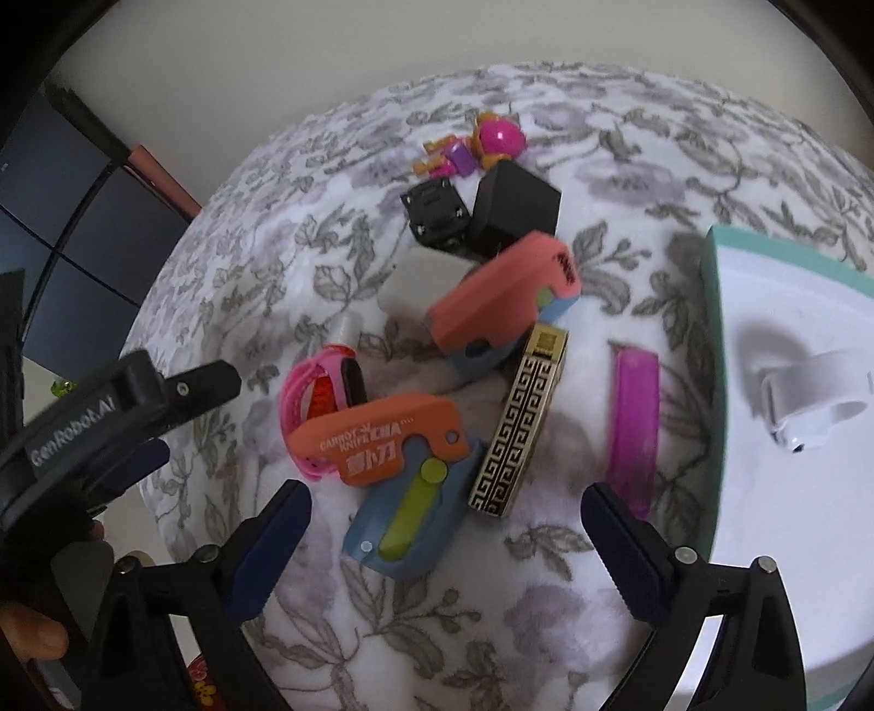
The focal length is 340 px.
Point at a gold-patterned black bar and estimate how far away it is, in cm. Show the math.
Pixel: (519, 421)
Edges: (502, 413), (541, 428)
Size in the image = √((541 - 502)² + (428 - 413)²) = 42 px
Actual size ≈ 1.6 cm
Distance from the camera = focal length × actual size / size in the image = 340 × 1.6 / 42 = 13.0 cm
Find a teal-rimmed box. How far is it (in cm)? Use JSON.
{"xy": [710, 306], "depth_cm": 11.7}
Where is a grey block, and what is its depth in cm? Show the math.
Pixel: (420, 279)
Edges: (388, 315), (446, 254)
Size in the image = √((446 - 388)² + (315 - 254)²) = 84 px
Actual size ≈ 4.3 cm
Distance from the camera = focal length × actual size / size in the image = 340 × 4.3 / 84 = 17.4 cm
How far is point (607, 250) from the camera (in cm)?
15.8
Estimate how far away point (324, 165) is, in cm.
32.6
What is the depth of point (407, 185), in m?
0.238
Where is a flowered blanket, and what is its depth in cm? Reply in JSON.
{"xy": [601, 590], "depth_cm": 10.7}
